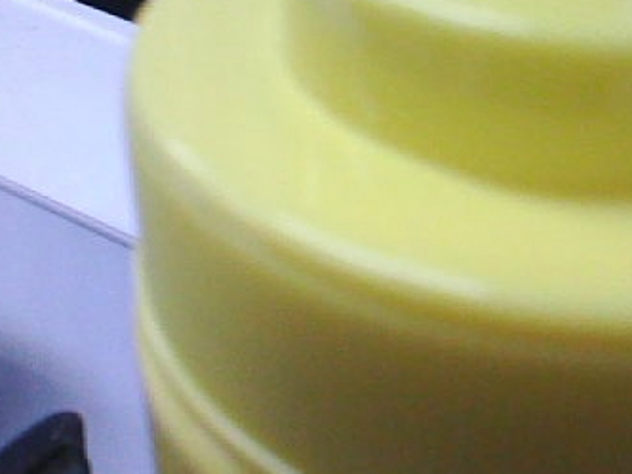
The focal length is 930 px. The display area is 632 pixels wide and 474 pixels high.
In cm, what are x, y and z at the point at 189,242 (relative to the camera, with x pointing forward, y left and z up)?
(6.9, 0.9, 0.0)

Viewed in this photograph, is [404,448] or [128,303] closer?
[404,448]

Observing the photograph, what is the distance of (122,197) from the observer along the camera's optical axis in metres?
0.34

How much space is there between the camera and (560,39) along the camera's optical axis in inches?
2.39

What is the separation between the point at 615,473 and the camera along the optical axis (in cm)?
6.2

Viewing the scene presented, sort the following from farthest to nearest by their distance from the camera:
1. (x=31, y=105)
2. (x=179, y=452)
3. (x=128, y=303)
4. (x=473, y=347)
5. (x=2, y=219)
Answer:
(x=31, y=105)
(x=2, y=219)
(x=128, y=303)
(x=179, y=452)
(x=473, y=347)

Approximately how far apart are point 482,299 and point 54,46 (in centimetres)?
40.2

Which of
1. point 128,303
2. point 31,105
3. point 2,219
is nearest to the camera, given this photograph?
point 128,303

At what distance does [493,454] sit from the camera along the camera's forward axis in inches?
2.42

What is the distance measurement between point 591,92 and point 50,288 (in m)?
0.20

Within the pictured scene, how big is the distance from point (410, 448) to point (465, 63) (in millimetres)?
26

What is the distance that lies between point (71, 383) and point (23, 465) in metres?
0.12

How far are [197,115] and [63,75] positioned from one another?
1.160 feet

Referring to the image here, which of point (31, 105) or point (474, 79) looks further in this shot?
point (31, 105)

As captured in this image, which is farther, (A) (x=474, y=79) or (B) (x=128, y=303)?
(B) (x=128, y=303)

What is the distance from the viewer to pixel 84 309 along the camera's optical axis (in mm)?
236

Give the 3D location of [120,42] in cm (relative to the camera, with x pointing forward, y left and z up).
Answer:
(43.6, 8.8, 8.9)

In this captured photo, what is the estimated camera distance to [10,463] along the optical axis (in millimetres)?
101

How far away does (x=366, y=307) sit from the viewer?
0.196 ft

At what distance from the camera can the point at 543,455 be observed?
0.06 m

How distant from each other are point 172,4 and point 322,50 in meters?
0.02

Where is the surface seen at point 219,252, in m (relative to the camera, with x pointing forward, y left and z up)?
(0.066, 0.007, -0.001)

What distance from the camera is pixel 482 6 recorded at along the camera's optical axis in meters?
0.06
